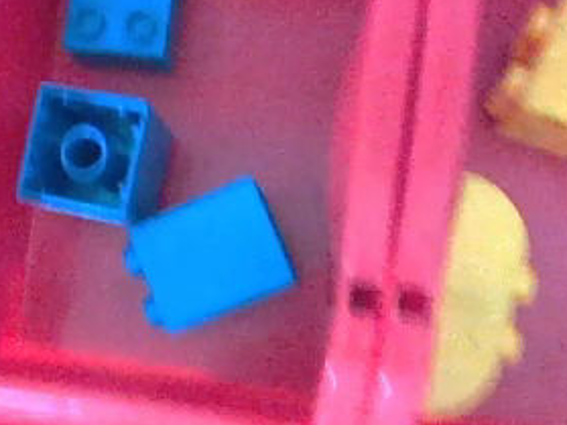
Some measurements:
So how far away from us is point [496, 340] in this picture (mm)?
Somewhere near 212 mm.

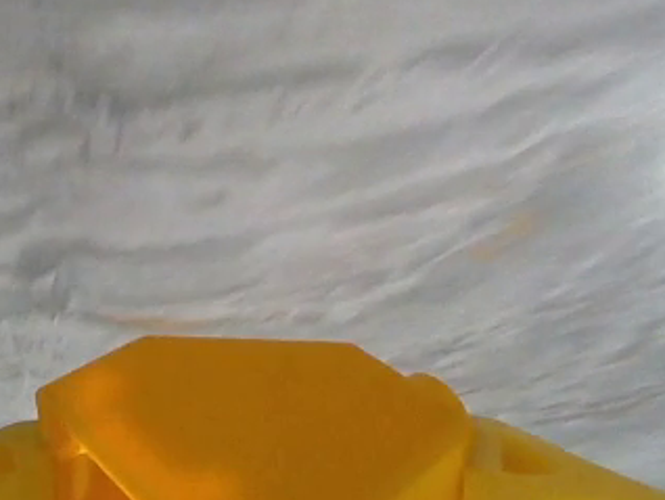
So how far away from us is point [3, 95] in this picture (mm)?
Somewhere near 119 mm.

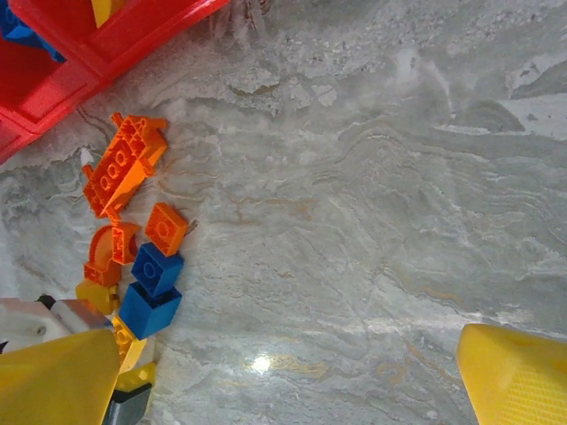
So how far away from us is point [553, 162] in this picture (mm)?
Somewhere near 153 mm.

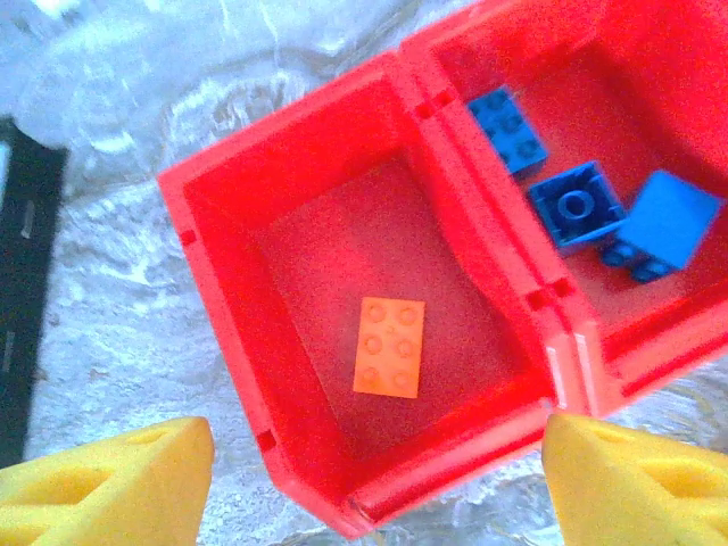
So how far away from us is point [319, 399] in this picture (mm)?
Somewhere near 229 mm.

